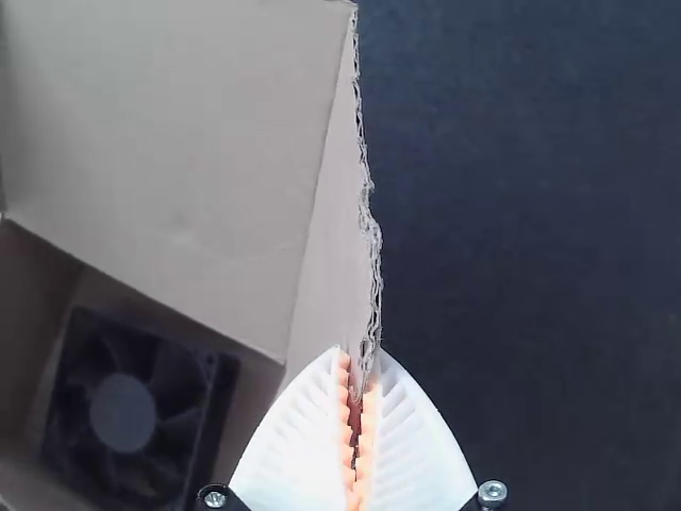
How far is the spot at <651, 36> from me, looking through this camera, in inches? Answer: 12.9 in
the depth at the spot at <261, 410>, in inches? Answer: 11.3 in
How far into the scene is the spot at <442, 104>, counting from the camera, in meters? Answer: 0.328 m
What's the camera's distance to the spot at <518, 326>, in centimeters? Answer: 28.8 cm
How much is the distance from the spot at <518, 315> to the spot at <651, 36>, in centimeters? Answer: 23.0 cm
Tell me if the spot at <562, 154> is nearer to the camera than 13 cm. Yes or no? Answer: No
